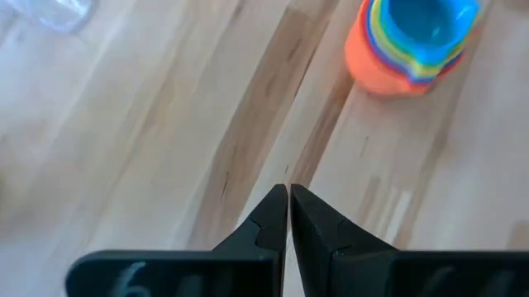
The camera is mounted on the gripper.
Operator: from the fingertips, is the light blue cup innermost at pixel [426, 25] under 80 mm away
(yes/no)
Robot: No
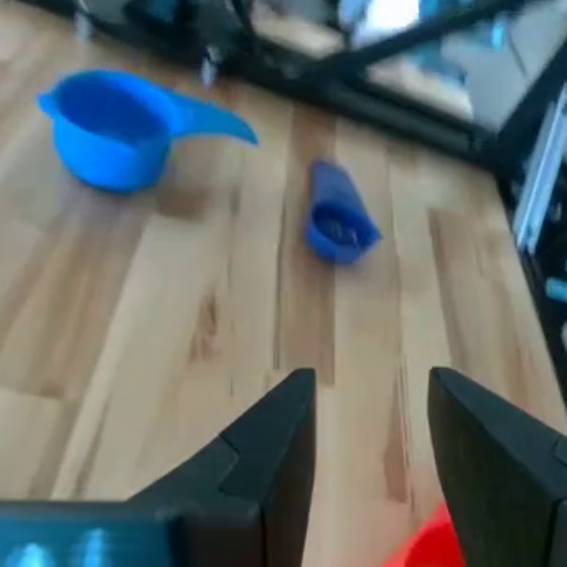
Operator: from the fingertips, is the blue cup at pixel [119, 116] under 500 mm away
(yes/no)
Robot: Yes
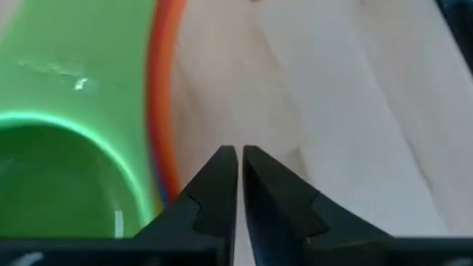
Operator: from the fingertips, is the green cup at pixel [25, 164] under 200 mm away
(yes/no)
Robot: Yes
